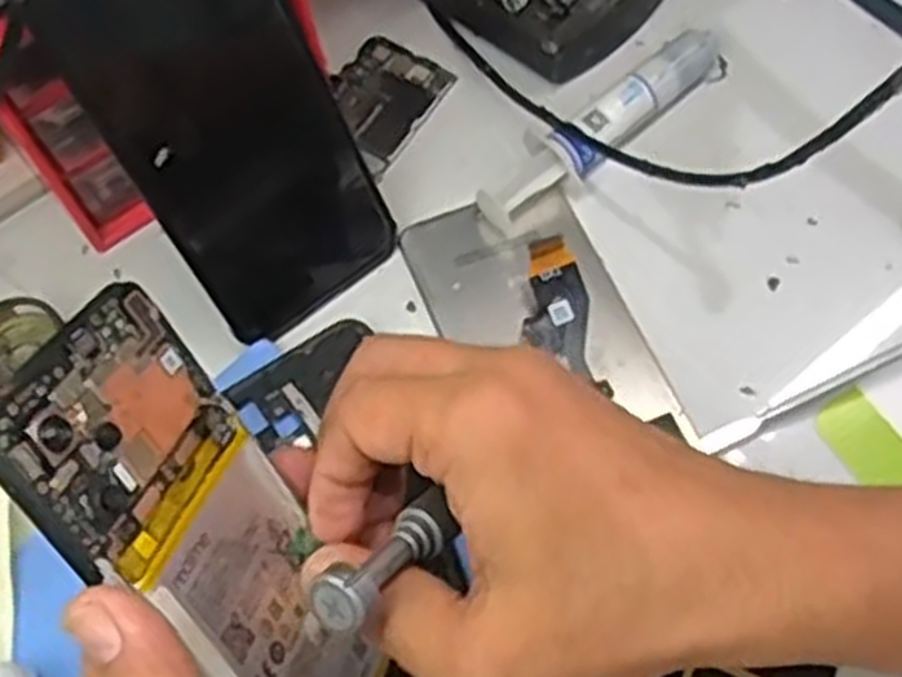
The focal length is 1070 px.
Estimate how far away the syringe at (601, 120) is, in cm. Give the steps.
Endpoints: (482, 214), (717, 41)
Real span ≈ 12.6 cm
Span in pixels = √((717 - 482)² + (214 - 41)²) = 292 px
Distance = focal length × real span / span in pixels = 1070 × 12.6 / 292 = 46.2 cm
